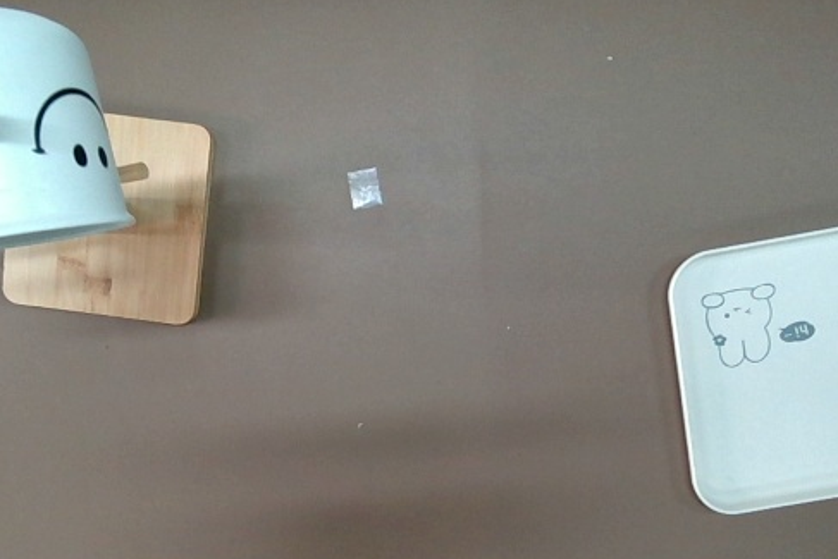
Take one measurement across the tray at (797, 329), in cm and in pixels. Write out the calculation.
True size ≈ 21.7 cm
Opposite edges: (792, 236), (825, 497)
Apparent size = √((825 − 792)² + (497 − 236)²) = 263 px
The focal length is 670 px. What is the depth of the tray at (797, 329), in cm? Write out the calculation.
Depth = focal length × true size / apparent size = 670 × 21.7 / 263 = 55.3 cm
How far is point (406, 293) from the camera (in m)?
0.542
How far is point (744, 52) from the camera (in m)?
0.513
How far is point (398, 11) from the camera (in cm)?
51.7
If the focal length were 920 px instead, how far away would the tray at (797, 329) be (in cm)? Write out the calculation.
Depth = focal length × true size / apparent size = 920 × 21.7 / 263 = 75.9 cm
